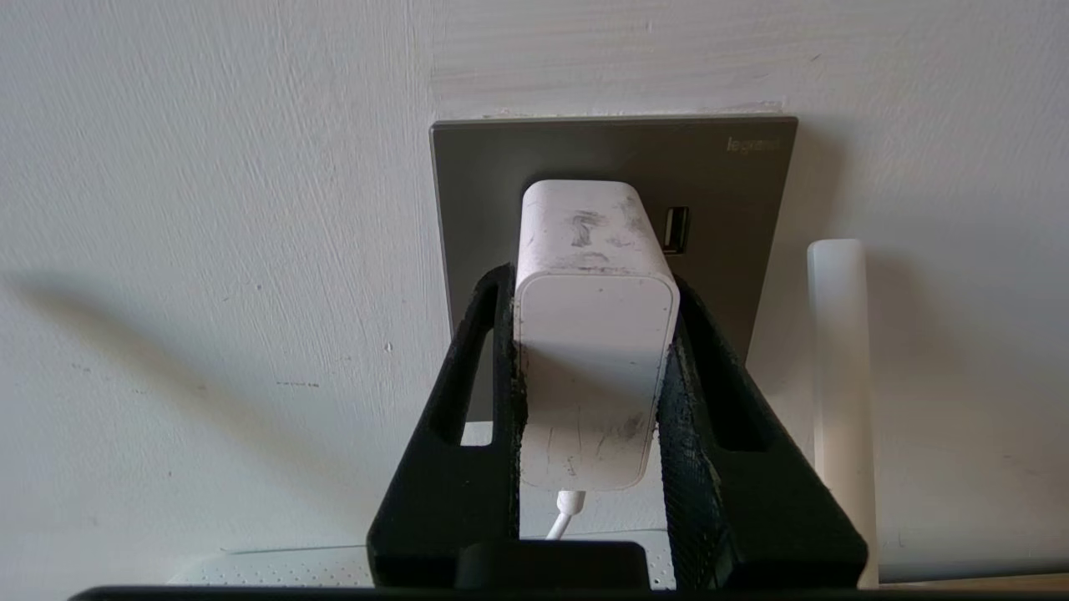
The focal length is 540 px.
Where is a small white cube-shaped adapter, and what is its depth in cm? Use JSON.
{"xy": [595, 335], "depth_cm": 10.1}
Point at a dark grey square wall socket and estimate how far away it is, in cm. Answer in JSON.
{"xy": [614, 159], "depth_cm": 12.9}
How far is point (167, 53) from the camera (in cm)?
12.4
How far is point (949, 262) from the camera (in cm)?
15.2
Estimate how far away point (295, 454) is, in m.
0.183
